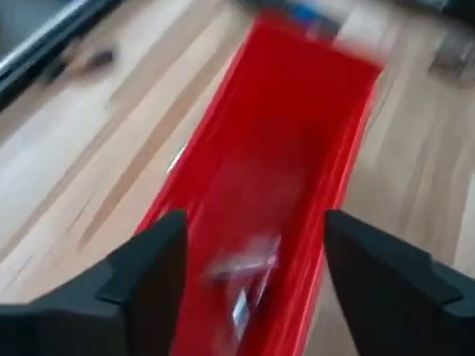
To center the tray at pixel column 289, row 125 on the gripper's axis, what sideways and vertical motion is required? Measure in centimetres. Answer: Move 4.7 centimeters right and 3.3 centimeters down.
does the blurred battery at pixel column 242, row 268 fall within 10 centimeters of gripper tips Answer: nope
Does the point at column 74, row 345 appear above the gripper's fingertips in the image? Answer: Nope.
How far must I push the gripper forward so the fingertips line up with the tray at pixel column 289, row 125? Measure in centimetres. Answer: 25.0 centimeters more.
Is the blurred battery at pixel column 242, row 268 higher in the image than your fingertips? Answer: Nope.
